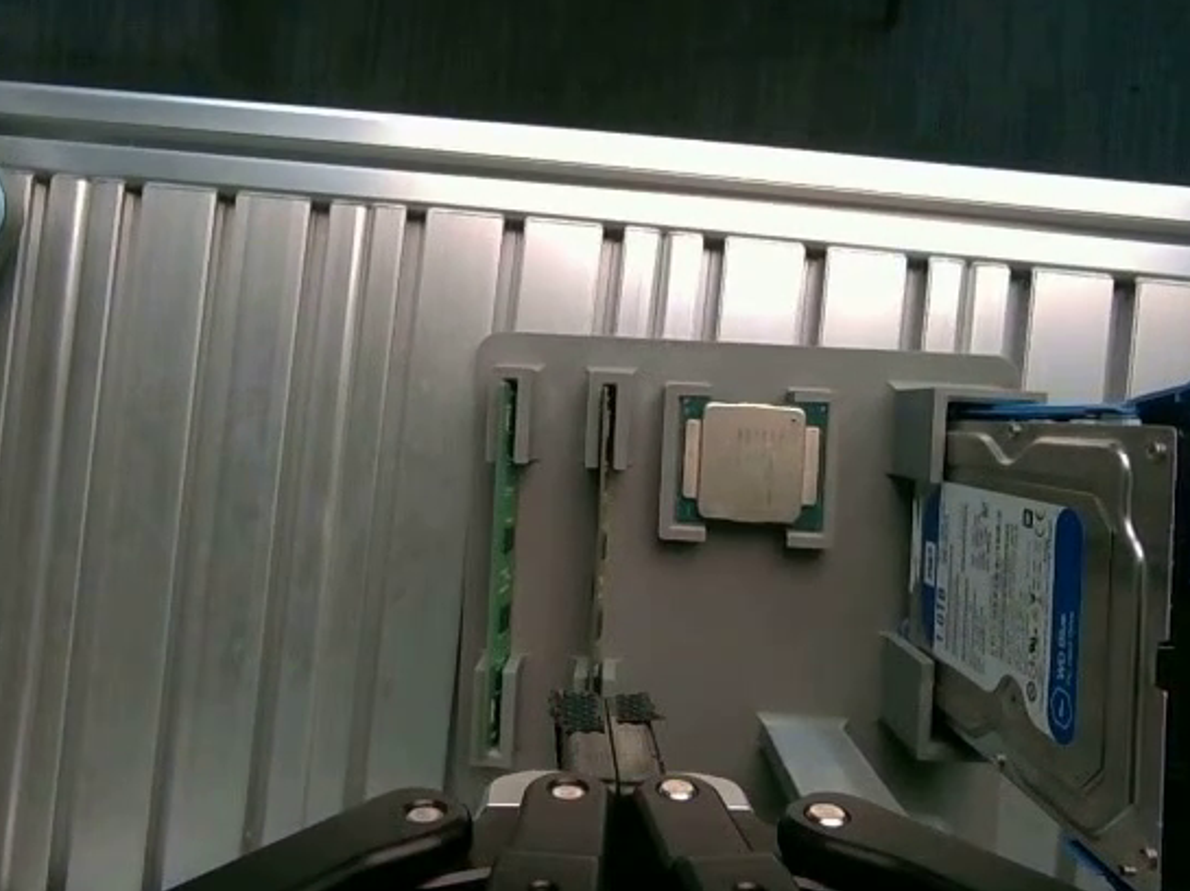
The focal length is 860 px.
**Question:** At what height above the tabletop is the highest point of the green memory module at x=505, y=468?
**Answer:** About 3.1 cm

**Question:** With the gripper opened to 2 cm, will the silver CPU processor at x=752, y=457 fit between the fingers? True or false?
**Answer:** False

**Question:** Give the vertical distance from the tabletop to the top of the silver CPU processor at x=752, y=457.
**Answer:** About 2.1 cm

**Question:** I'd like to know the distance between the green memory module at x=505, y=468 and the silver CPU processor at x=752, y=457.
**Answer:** About 9.0 cm

